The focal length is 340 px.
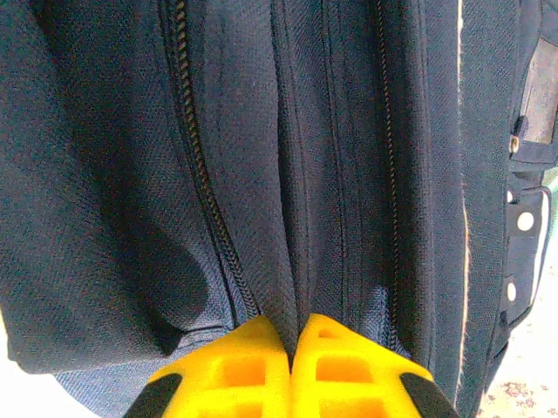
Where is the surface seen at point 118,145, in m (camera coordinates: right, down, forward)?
(-0.040, -0.016, 0.087)

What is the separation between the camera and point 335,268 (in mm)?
102

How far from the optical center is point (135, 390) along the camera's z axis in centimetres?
12.3

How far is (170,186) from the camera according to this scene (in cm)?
8.6

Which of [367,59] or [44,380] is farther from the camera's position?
[44,380]

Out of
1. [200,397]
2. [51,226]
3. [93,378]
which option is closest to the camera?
[200,397]

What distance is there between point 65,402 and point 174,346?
92 millimetres

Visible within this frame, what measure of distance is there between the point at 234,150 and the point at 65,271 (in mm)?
52

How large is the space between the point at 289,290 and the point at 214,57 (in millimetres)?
52

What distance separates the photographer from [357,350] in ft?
0.232

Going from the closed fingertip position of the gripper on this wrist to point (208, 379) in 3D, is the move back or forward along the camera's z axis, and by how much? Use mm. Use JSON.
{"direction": "back", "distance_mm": 29}

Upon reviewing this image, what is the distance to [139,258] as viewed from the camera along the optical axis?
0.096 metres

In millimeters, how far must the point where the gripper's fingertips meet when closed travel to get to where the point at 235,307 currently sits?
15

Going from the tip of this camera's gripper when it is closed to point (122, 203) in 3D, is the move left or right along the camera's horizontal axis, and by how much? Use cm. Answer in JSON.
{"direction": "left", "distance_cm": 4.4}

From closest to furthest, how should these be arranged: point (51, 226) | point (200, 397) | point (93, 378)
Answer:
point (200, 397)
point (51, 226)
point (93, 378)

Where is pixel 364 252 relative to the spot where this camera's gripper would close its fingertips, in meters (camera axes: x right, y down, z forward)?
(0.024, -0.021, 0.010)

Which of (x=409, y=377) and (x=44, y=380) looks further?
(x=44, y=380)

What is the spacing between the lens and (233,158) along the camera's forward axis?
7.4 cm

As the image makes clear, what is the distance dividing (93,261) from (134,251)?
0.012 metres

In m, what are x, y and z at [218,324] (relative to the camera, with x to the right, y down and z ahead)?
(-0.017, 0.034, 0.100)

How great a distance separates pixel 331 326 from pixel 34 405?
141mm

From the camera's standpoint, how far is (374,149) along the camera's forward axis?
95mm

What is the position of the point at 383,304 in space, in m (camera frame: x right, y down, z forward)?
(0.034, 0.030, 0.108)

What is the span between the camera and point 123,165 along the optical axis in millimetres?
88

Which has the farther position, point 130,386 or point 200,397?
point 130,386

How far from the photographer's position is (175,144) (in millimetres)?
82
